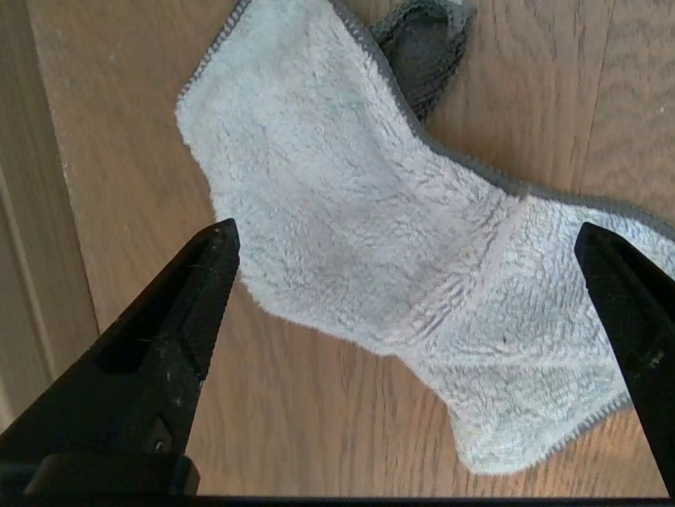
Pick the farther one: the spot at (x=587, y=448) or the spot at (x=635, y=219). The spot at (x=587, y=448).
Looking at this photo, is the spot at (x=94, y=245) or the spot at (x=587, y=249) farther from where the picture was taken? The spot at (x=94, y=245).
which is nearer, the spot at (x=548, y=232) or the spot at (x=99, y=122) The spot at (x=548, y=232).
Find the distance between the spot at (x=587, y=448) and the spot at (x=548, y=232). 0.123 metres.
